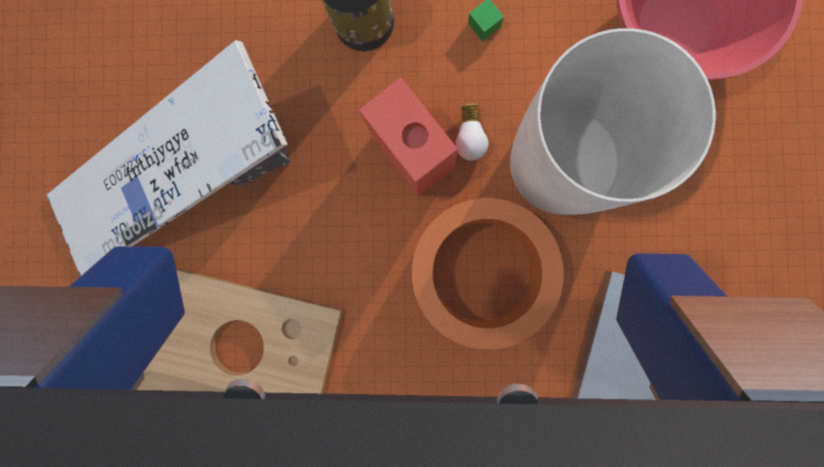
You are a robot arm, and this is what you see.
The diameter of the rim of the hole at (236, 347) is 1.7 in.
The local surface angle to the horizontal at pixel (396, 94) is 0°.
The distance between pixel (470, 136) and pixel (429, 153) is 2.6 in.
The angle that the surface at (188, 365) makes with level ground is 0°.
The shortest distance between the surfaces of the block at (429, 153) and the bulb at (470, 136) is 0.3 in.
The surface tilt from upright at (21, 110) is 90°.
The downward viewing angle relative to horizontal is 86°.
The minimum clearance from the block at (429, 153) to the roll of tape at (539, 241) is 1.0 in.
